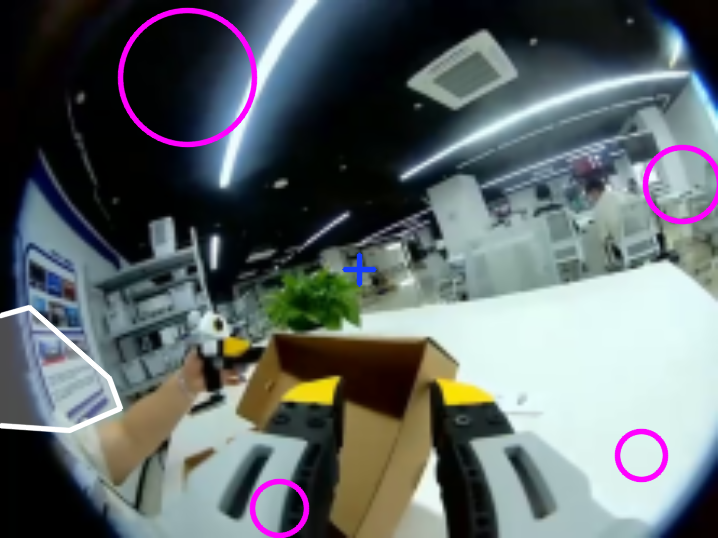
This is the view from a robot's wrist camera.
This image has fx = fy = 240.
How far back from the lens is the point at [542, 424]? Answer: ~208 mm.
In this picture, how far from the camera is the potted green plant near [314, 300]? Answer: ~734 mm.
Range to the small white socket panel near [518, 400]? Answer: ~280 mm.
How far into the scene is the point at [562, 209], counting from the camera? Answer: ~1601 mm.
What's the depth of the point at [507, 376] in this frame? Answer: ~358 mm.
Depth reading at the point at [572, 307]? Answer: ~470 mm.
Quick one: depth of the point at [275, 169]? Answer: ~2713 mm.
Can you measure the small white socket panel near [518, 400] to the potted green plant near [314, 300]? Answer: ~630 mm.
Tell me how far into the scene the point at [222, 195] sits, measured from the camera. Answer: ~2696 mm.
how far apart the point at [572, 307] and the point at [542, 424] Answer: ~414 mm.
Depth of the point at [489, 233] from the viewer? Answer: ~1014 mm.
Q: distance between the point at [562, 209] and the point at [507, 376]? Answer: ~2043 mm.
